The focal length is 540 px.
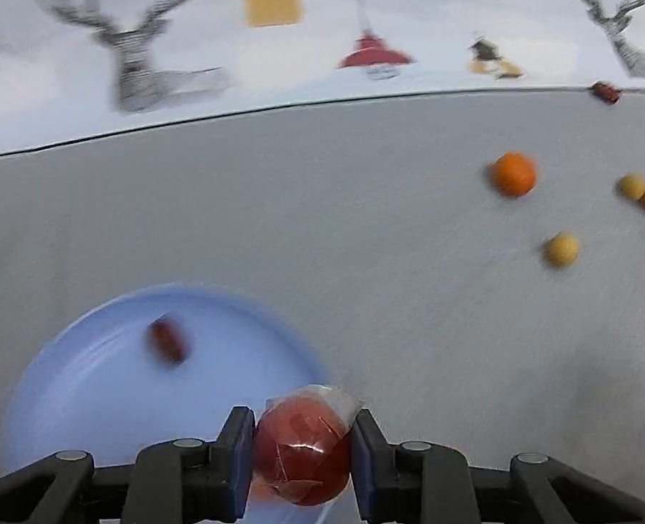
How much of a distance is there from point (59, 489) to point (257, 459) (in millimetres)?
62

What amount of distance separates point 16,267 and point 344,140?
0.297 meters

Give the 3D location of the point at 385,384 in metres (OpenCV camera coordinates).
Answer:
(0.040, 0.078, 0.332)

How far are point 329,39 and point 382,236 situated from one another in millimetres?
264

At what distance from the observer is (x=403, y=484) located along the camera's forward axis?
0.319ft

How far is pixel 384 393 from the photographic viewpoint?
12.91 inches

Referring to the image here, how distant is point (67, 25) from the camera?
48.6 centimetres

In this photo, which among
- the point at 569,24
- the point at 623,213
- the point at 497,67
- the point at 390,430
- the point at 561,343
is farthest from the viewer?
the point at 569,24

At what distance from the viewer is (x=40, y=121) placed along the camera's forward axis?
467mm

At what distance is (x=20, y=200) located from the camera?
0.405 m

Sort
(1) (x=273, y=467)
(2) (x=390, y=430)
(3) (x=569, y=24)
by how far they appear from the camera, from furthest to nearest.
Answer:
(3) (x=569, y=24), (2) (x=390, y=430), (1) (x=273, y=467)

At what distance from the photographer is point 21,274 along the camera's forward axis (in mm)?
362

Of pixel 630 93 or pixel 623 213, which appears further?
pixel 630 93

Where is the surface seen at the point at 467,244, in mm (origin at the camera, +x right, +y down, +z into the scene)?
(113, -14, 405)

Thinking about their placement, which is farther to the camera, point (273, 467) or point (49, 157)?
point (49, 157)

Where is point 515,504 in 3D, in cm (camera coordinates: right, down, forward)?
(3.6, 4.5, 8.7)

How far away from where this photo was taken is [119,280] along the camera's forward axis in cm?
36.7

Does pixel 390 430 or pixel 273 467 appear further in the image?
pixel 390 430

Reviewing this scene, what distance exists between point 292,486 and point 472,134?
16.76 inches

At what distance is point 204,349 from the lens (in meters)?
0.331

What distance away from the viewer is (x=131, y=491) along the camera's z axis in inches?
3.13

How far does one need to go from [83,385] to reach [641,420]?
378 millimetres

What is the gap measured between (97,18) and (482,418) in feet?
1.721
